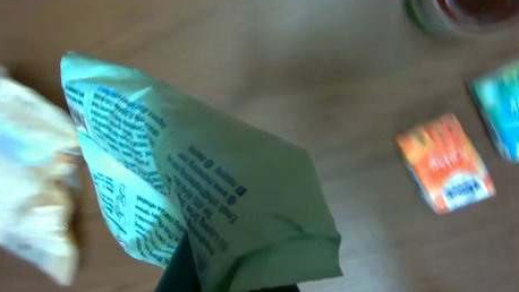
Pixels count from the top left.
How wide is the orange packet where the fingers would close on it? No need to be exact.
Answer:
Roughly 0.05 m.
Please estimate the real-world length of the orange packet, taking its longest visible dimension. No need to be exact.
Answer:
It's about 0.08 m long.
Depth to the orange packet, please. No need to be exact.
Answer:
It's about 0.31 m away.
